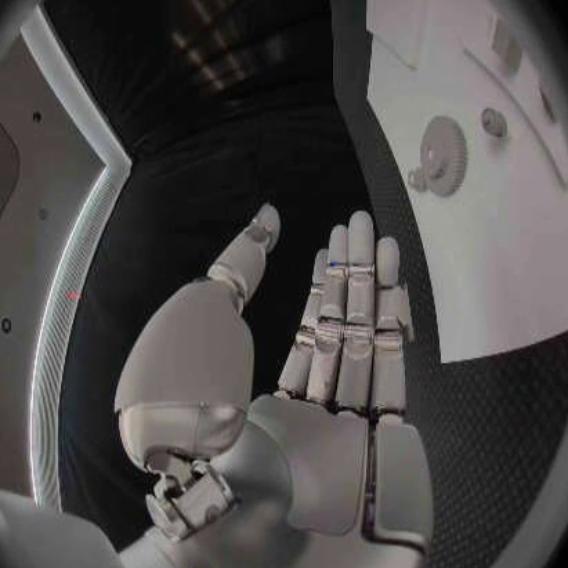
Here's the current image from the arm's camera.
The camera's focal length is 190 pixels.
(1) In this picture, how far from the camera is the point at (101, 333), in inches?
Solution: Looks like 28.7 in.
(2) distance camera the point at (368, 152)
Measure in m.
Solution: Estimated at 0.312 m.
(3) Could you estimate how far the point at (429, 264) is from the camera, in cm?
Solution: About 16.8 cm from the camera.
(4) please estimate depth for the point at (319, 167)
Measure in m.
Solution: 0.739 m, roughly.
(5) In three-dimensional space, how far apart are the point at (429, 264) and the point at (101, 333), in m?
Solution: Approximately 1.308 m.
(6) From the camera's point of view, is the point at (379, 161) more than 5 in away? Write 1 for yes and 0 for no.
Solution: 1
